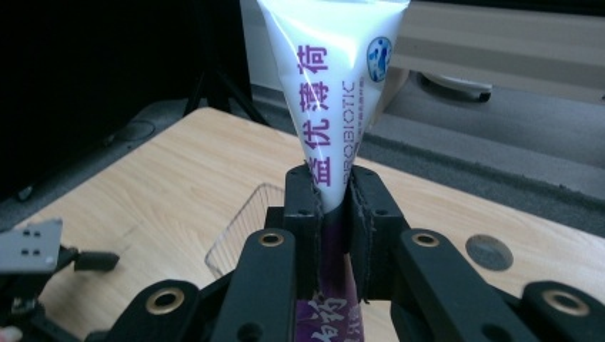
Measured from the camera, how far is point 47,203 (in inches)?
52.05

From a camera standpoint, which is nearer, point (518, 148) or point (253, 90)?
point (518, 148)

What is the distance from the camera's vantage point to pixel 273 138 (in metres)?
0.539

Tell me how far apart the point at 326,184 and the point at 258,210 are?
216 mm

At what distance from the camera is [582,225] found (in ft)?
3.516

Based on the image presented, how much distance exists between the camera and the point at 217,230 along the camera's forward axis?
0.400 metres

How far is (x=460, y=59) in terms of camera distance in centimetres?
118.0

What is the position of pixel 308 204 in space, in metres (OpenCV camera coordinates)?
(0.002, 0.009, 0.080)

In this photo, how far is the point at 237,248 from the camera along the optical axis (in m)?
0.284

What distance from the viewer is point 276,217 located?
0.291 feet

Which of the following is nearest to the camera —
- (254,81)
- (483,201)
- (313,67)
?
(313,67)

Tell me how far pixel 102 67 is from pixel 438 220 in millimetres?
1520

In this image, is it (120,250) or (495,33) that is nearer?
(120,250)

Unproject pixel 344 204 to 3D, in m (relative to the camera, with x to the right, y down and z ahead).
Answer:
(0.013, 0.010, 0.093)

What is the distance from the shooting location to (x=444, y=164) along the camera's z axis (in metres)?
1.337

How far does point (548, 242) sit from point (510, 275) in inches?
2.94

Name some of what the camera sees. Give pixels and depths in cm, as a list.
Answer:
- small dark disc [490,251]: 36.4 cm

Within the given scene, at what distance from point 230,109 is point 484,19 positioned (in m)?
1.273
